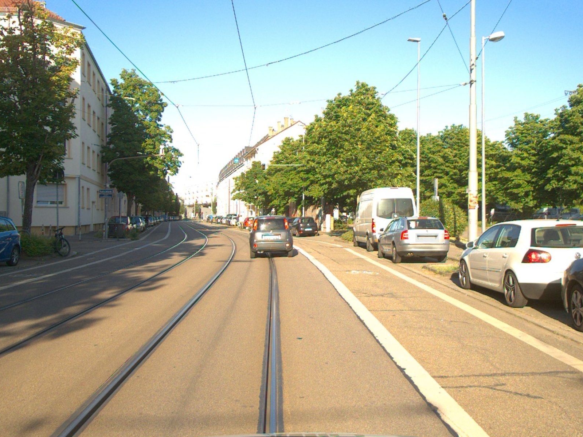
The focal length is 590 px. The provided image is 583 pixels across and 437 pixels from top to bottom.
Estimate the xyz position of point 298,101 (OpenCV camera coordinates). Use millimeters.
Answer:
(258, -4279, 22608)

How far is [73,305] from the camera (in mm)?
10207

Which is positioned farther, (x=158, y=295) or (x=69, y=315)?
(x=158, y=295)

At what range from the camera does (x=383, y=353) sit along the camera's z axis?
674 cm

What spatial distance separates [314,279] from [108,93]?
51.9m

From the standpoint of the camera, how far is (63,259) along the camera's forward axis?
21.9m

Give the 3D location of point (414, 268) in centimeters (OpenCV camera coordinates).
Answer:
(355, 139, 1699)

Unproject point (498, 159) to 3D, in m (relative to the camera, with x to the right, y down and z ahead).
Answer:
(22.06, -6.00, 62.78)

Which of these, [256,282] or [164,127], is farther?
[164,127]

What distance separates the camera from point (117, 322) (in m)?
8.61

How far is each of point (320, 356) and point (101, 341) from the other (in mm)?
2802

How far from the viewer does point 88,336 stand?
7.61 m

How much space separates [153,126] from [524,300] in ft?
153

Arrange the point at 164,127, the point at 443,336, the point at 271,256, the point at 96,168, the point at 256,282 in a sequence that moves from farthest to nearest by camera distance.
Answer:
1. the point at 164,127
2. the point at 96,168
3. the point at 271,256
4. the point at 256,282
5. the point at 443,336

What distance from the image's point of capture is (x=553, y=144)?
48.3m

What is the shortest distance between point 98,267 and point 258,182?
181ft

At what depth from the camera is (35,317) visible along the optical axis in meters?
9.13

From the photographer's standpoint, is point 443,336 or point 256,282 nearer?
point 443,336

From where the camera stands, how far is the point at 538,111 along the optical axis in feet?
184

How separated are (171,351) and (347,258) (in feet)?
47.4

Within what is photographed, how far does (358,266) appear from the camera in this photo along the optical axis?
17.4 metres

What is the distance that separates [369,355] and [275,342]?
4.35 ft

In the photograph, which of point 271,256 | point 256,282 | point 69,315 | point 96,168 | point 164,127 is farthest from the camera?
point 164,127
